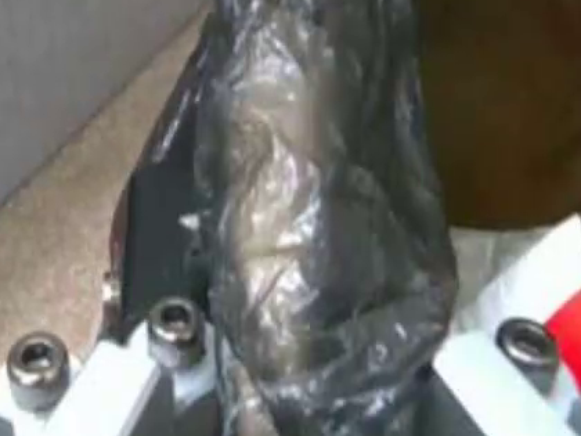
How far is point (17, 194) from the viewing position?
446 mm

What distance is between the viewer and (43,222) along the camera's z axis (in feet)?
1.451

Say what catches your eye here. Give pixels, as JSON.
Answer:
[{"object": "folded-over dark translucent bag", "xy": [325, 212]}]

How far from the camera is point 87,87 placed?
451 millimetres

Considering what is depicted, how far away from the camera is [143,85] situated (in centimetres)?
49.6

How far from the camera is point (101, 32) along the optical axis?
1.422 ft

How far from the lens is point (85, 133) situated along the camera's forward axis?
47.4 cm
